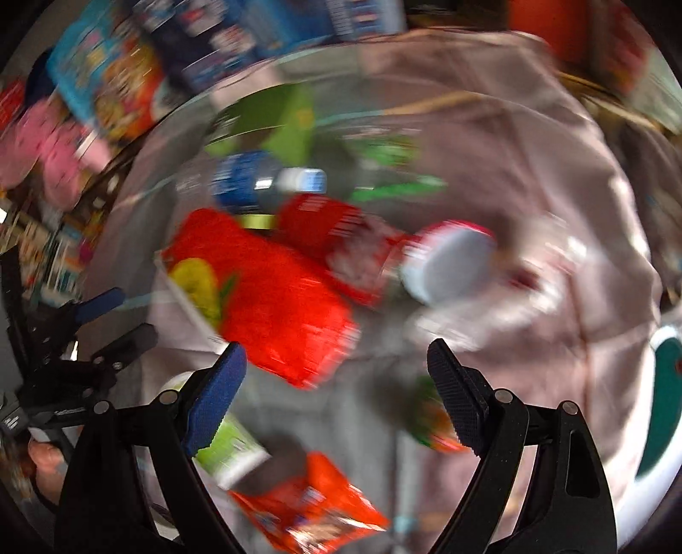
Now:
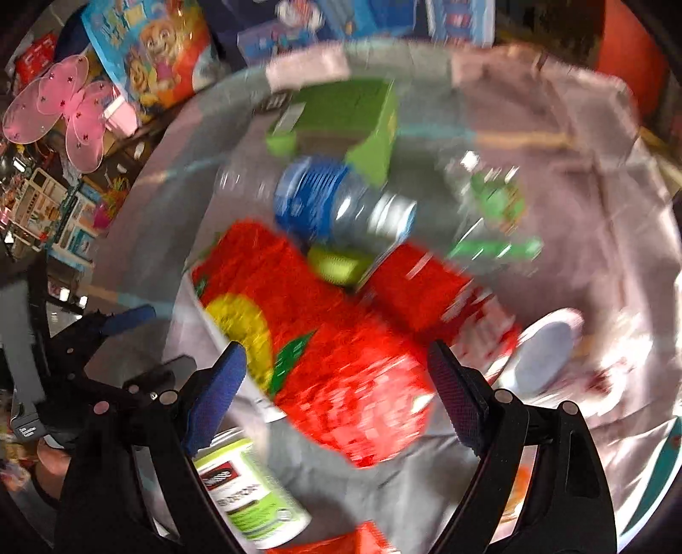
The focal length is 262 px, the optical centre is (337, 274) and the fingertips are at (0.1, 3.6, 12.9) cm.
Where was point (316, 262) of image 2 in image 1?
[246, 222]
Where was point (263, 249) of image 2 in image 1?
[210, 222]
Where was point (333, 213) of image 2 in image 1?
[254, 185]
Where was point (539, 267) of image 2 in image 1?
[443, 198]
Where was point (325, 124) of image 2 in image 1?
[250, 126]
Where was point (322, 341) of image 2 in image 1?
[253, 273]
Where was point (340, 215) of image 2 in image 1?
[260, 185]
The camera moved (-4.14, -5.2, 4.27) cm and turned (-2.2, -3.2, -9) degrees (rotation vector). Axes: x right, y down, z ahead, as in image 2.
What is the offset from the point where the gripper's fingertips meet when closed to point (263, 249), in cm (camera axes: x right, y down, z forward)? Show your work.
Match in image 1: (210, 222)
Lens distortion: too large to triangulate
Depth by eye ≈ 16.8 cm
Right of the camera ≈ -4.9 cm
Down from the camera ≈ -1.7 cm
From the fingertips = (right, down, depth) - fingertips = (-4.9, -1.7, 16.8) - (0.1, 3.6, 12.9) = (-5.0, -5.3, 3.9) cm
Between the fingers? no
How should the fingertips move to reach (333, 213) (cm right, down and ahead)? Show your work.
Match in image 1: (254, 185)
Lens distortion: too large to triangulate
Depth by eye ≈ 15.3 cm
Right of the camera = (x - centre x) * depth / focal length = (333 - 337) * 15.3 / 262 = -0.2 cm
Down from the camera = (y - centre y) * depth / focal length = (213 - 274) * 15.3 / 262 = -3.6 cm
From the fingertips = (right, down, depth) - fingertips = (-0.2, -3.6, 15.3) - (0.1, 3.6, 12.9) = (-0.3, -7.2, 2.4) cm
Between the fingers? no
